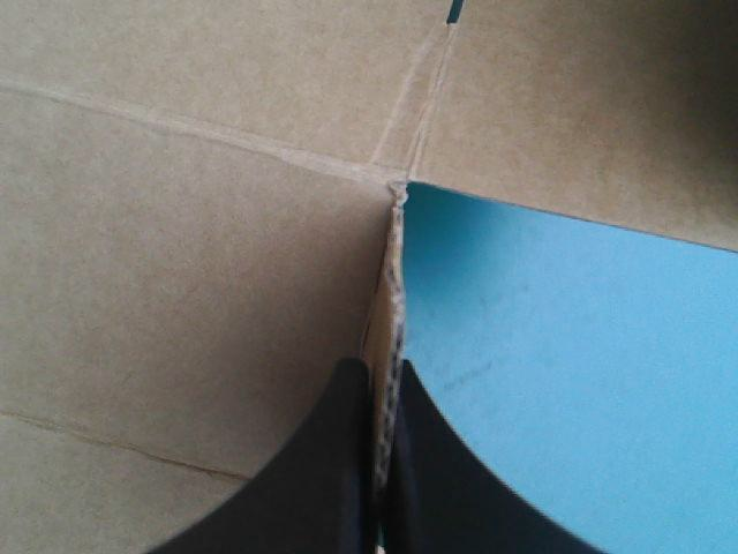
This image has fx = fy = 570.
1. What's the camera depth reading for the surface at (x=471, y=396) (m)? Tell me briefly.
I'd say 0.26 m.
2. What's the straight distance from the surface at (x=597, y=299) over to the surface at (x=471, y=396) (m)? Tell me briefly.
The distance is about 0.08 m.
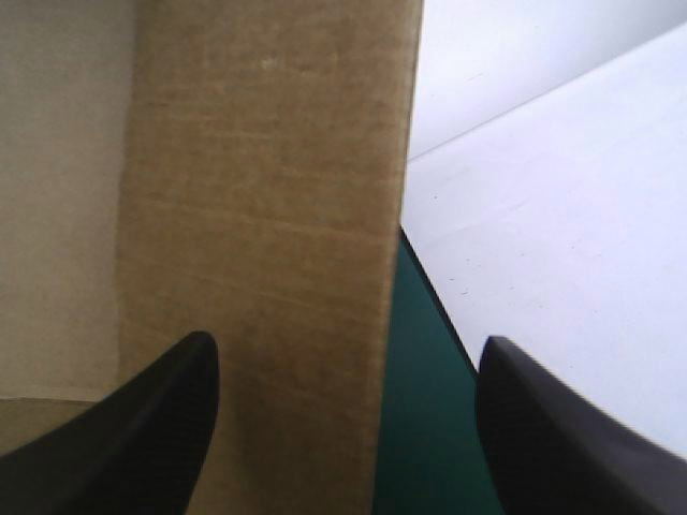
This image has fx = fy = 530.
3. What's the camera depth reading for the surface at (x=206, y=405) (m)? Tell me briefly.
I'd say 0.11 m.
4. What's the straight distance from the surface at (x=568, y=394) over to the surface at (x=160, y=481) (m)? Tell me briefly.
The distance is about 0.07 m.
